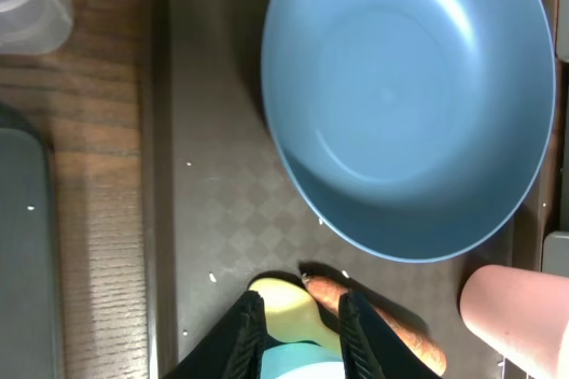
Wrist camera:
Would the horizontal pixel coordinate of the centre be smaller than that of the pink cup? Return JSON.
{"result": "yes"}
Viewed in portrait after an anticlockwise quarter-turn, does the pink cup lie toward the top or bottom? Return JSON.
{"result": "top"}
